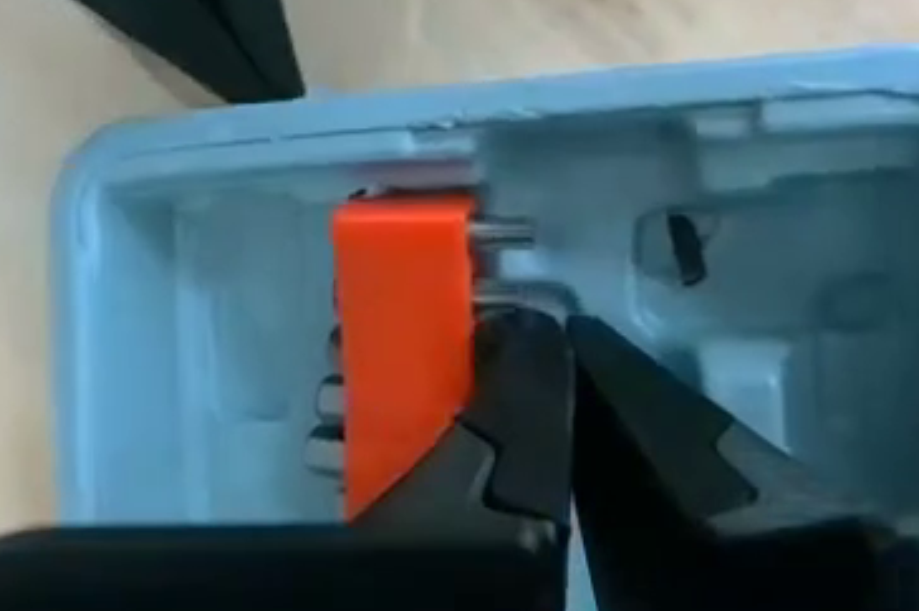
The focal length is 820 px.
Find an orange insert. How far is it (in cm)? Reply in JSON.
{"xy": [402, 248], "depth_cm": 10.3}
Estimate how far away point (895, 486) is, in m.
0.102
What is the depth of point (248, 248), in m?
0.130
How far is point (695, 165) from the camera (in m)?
0.105
